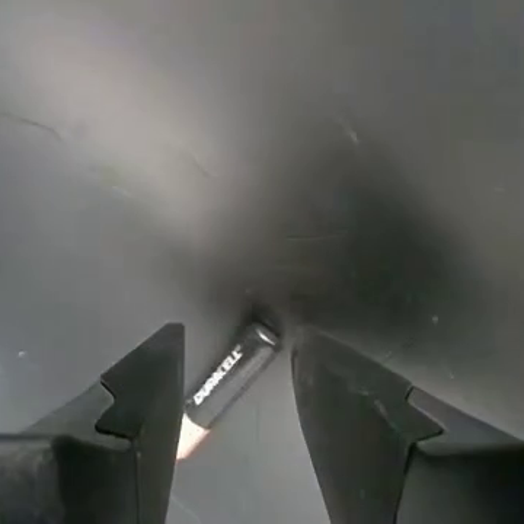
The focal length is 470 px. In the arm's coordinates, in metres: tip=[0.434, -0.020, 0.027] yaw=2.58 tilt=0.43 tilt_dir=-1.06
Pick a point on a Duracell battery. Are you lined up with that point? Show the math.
Duracell battery: at (253, 351)
Where the gripper would land: (264, 324)
Error right in the image ≈ -0.002 m
Error up in the image ≈ -0.008 m
Image right, in the arm's axes = (cos(yaw), sin(yaw)) = (cos(2.58), sin(2.58)) = (-0.846, 0.533)
Image up, in the arm's axes = (-sin(yaw), cos(yaw)) = (-0.533, -0.846)
Move = error right · image right + error up · image up = -0.002 · (-0.846, 0.533) + (-0.008) · (-0.533, -0.846) = (0.006, 0.006) m
Target = tip + move = (0.434, -0.020) + (0.006, 0.006) = (0.440, -0.014) m
Length of the move = √(0.006² + 0.006²) = 0.008 m
Lined up (within 0.02 m)? 0.008 < 0.02, so yes
